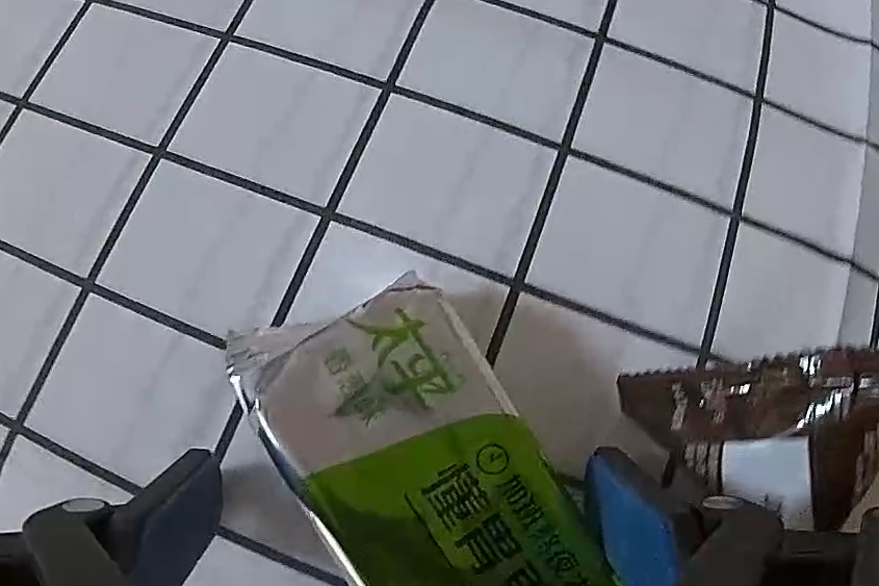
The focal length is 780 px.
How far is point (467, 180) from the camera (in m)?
0.184
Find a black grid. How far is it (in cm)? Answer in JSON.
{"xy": [632, 16], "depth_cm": 20.2}
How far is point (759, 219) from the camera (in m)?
0.182
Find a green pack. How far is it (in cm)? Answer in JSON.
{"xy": [379, 414], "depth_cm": 14.2}
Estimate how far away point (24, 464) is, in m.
0.160
